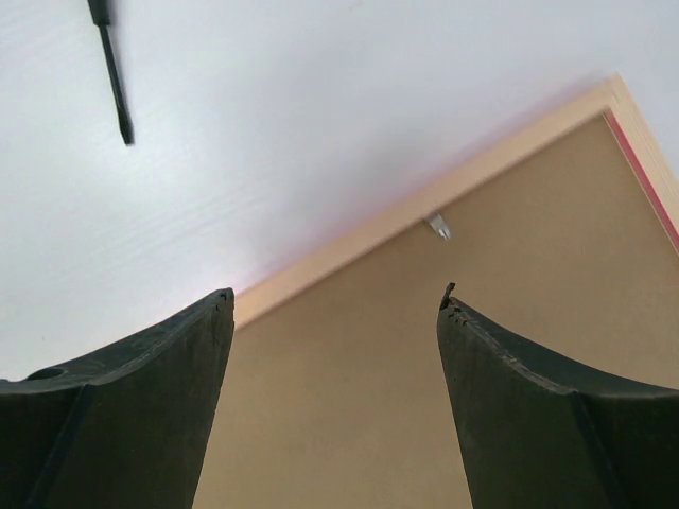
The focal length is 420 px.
1. The surface at <104, 422> closer than 5.1 cm to the lens? Return a boolean.
false
2. The surface at <170, 461> closer than 4.7 cm to the lens? Return a boolean.
false
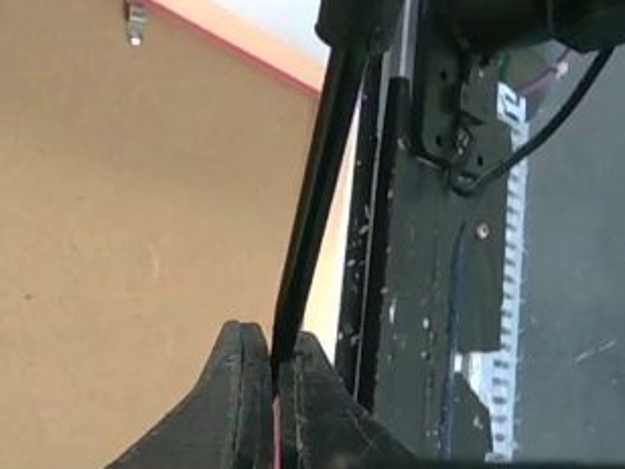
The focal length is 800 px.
3. The surface at <86, 232> closer than 20 cm to the lens? Return a boolean.
false
4. The surface at <299, 405> closer than 7 cm to the lens? Return a boolean.
false
